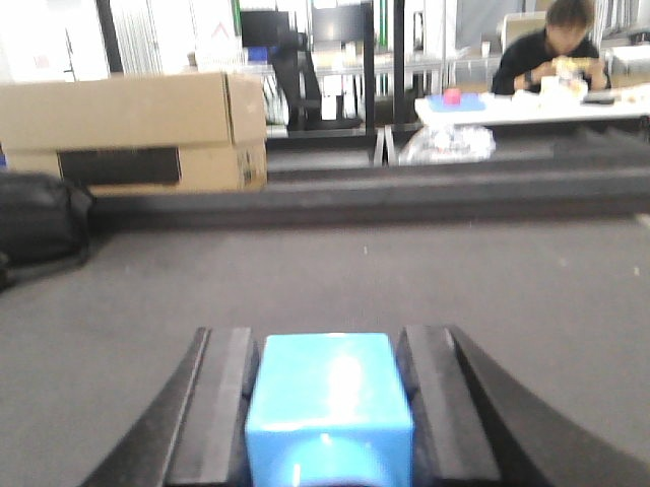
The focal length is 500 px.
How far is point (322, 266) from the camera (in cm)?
78.7
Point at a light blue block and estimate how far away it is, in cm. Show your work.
Location: (330, 397)
Edge pixels: (248, 409), (410, 409)
Apparent size = 410 - 248 = 162 px
Real size ~ 2.7 cm
Distance = focal length * real size / apparent size = 500 * 2.7 / 162 = 8.3 cm
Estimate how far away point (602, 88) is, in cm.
215.3
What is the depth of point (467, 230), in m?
0.865
